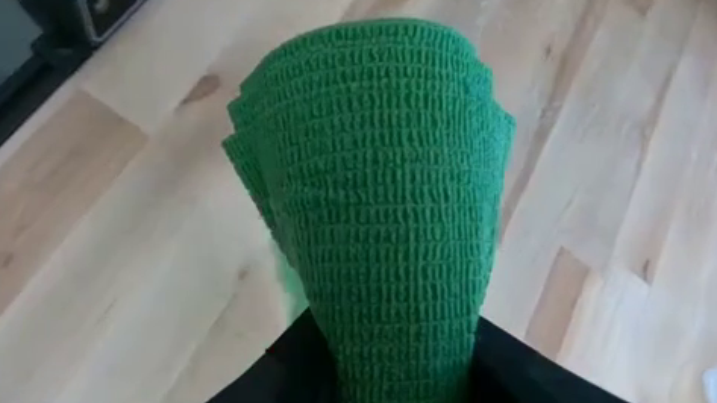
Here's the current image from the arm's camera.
[request] How far off is the spot at [473, 179] from whoever took this picture, in centimeters? Format: JSON
[reply] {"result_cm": 8.3}
[request] Which is the closer of the two, the green bandage located at [372, 212] or the spot at [264, 346]? Format: JSON
[reply] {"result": "green bandage located at [372, 212]"}
[request] Is the distance from the camera to the spot at [440, 331] greater than the distance to the spot at [679, 165]? Format: JSON
[reply] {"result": false}
[request] Am I right that the spot at [269, 241] is closer to the camera than the spot at [61, 381], or not? Format: JSON
[reply] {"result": false}
[request] Please determine how far apart the spot at [473, 179] and the green bandage located at [372, 212] are. Answer in centimeters. Format: JSON
[reply] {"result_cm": 1.9}
